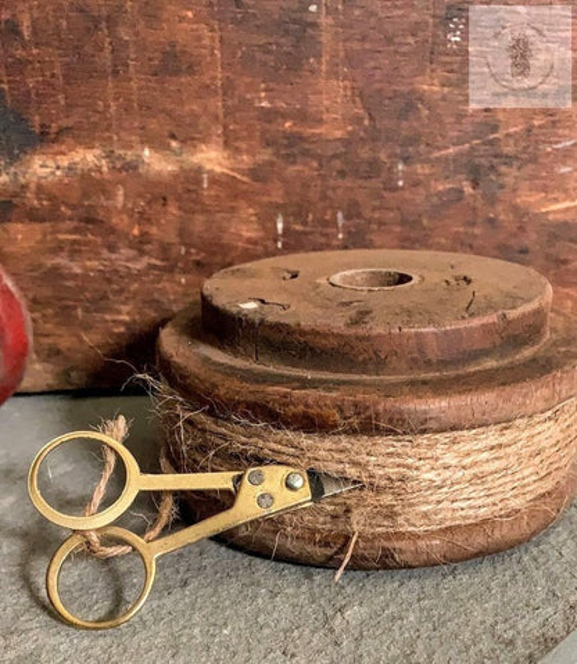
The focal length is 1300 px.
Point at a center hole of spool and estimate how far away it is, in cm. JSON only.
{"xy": [371, 279], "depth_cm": 51.0}
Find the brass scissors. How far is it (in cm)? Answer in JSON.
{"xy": [244, 509], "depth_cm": 42.7}
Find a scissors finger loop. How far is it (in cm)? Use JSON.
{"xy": [100, 514], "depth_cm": 41.6}
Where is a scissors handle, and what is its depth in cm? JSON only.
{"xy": [246, 508], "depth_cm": 42.7}
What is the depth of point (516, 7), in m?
0.566
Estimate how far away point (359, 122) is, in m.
0.584
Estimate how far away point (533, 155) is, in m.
0.586
